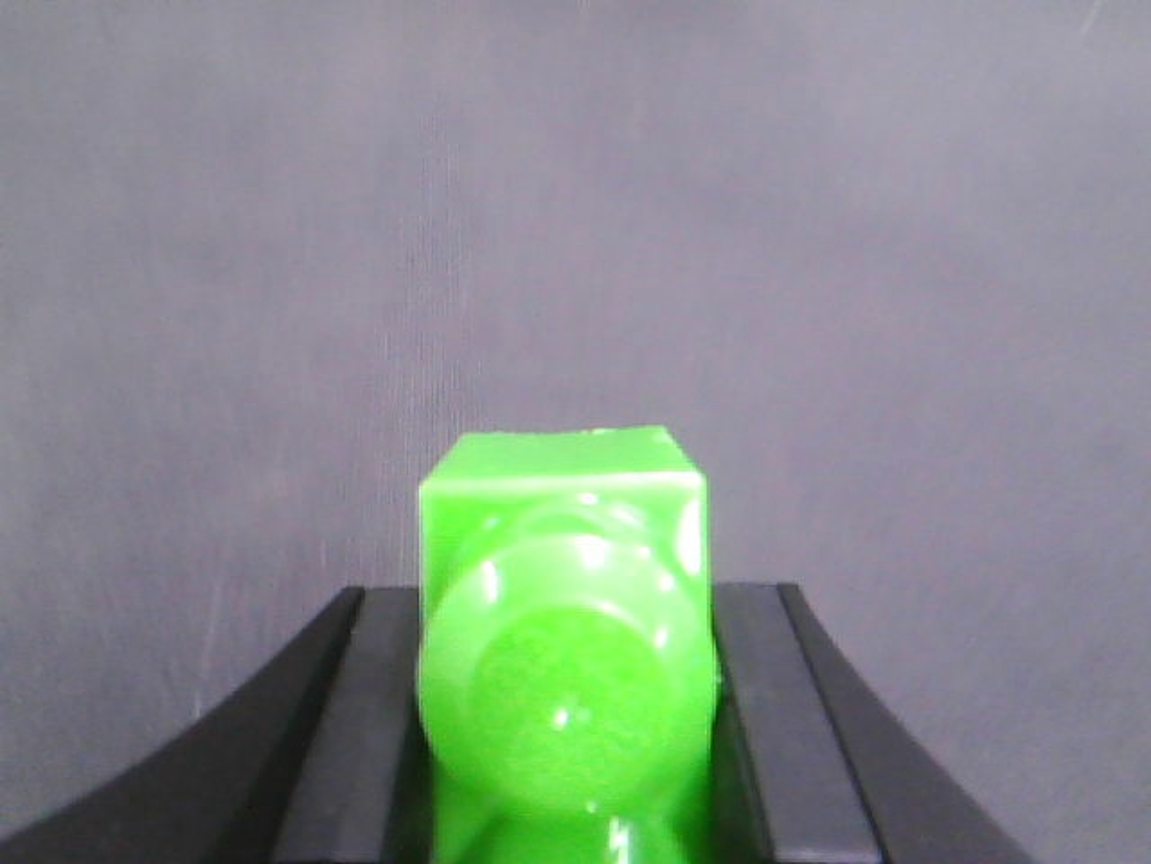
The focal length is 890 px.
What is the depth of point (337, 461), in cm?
35.5
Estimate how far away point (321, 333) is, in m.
0.392
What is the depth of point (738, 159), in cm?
52.1
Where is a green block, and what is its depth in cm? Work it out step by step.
Location: (569, 674)
Edges: (423, 645), (713, 645)
Size in the image = 713 - 423 = 290 px
Physical size ≈ 2.9 cm
Depth = focal length * physical size / size in the image = 890 * 2.9 / 290 = 8.9 cm
